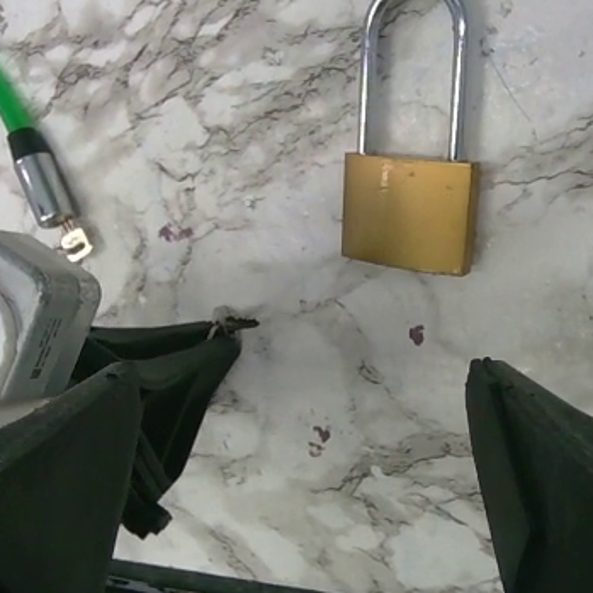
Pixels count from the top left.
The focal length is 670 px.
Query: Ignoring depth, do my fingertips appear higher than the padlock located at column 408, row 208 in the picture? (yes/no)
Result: No
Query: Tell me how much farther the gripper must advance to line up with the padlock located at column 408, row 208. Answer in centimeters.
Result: 11.6 cm
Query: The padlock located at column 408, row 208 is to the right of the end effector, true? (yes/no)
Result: Yes
